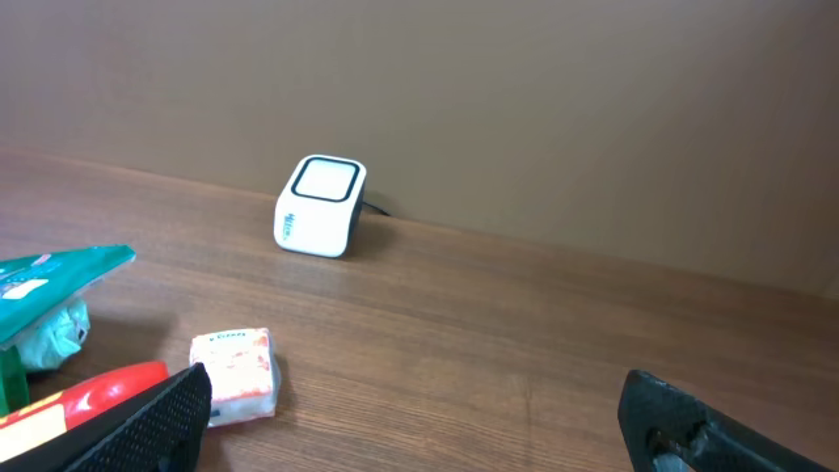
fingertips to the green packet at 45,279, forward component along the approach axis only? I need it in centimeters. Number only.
17.4
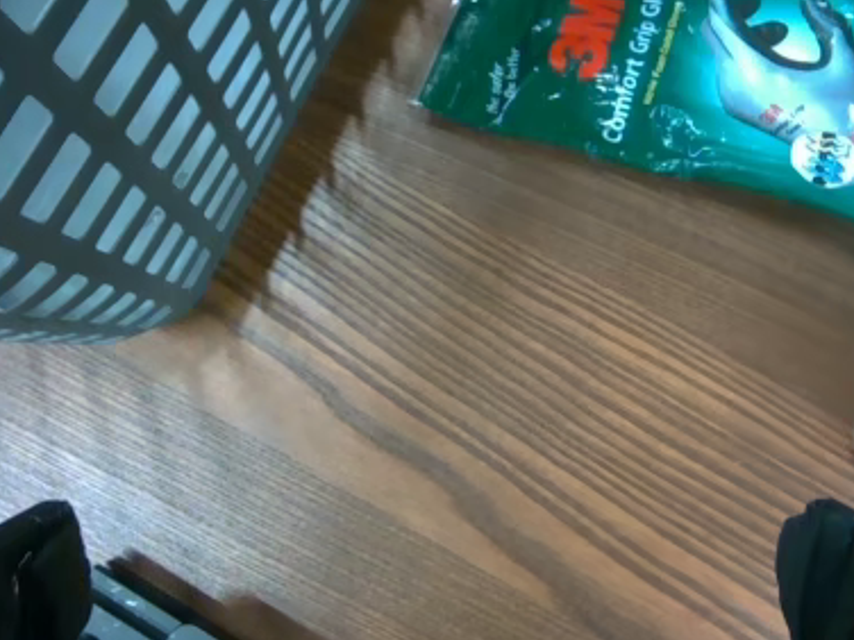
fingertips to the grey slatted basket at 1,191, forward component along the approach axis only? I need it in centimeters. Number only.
10.1
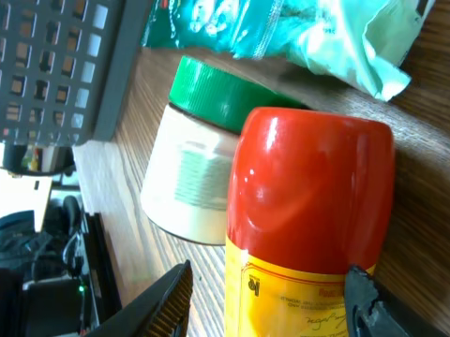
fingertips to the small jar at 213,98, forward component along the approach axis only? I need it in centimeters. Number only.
5.9
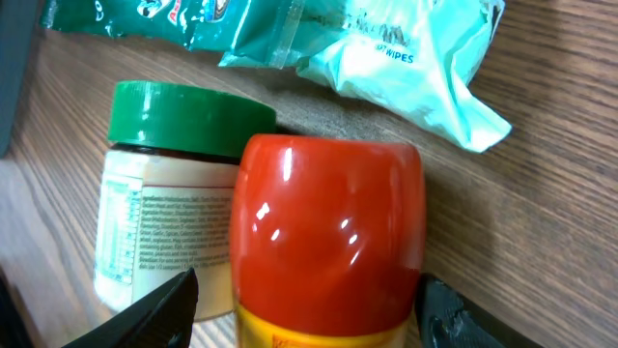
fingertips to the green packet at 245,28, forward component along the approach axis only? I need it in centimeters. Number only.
5.0
